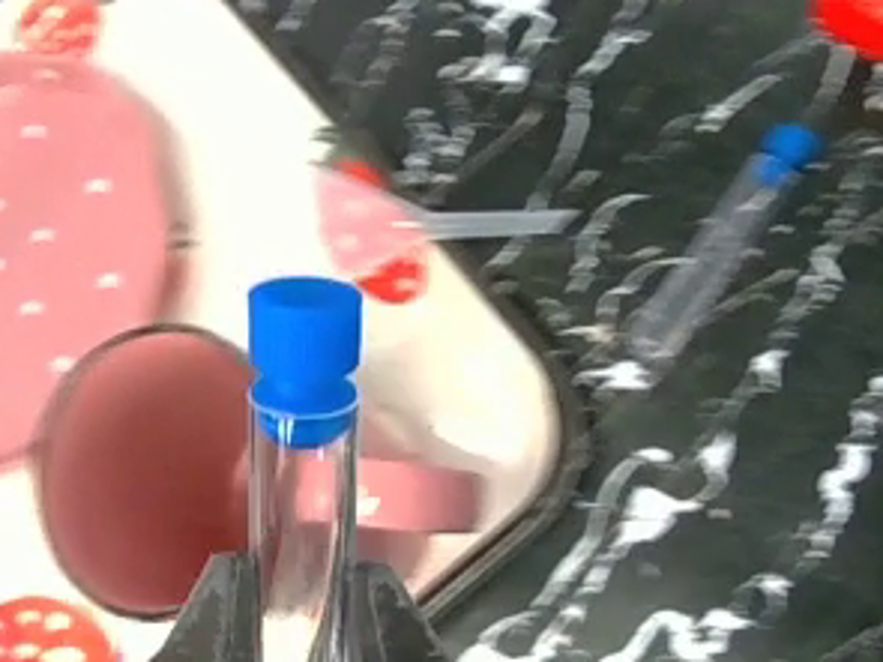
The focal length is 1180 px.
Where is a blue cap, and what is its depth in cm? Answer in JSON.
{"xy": [303, 322], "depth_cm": 12.4}
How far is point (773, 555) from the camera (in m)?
0.37
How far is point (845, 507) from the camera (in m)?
0.36
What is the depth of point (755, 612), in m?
0.37
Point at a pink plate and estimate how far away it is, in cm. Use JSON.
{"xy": [4, 211], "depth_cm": 52.9}
